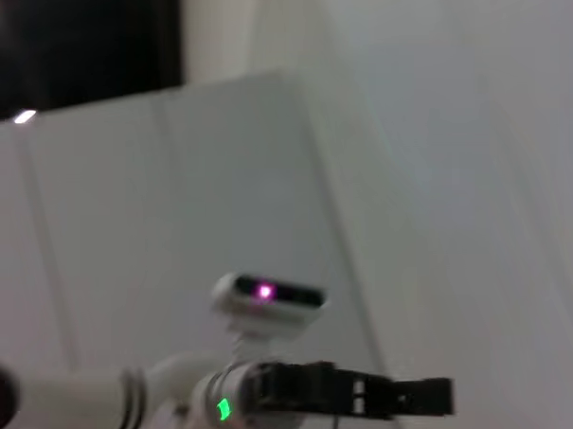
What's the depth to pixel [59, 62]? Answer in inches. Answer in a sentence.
Pixel [59, 62] sits 125.4 in from the camera.
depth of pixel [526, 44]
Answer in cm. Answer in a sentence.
Relative to the camera, pixel [526, 44] sits at a depth of 57.9 cm.
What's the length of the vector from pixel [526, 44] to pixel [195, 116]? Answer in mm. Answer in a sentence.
The straight-line distance between pixel [526, 44] and pixel [195, 116] is 1096 mm.
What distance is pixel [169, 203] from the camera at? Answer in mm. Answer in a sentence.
Seen from the camera, pixel [169, 203] lies at a depth of 1499 mm.
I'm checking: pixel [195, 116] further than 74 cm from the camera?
Yes
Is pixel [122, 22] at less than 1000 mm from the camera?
No
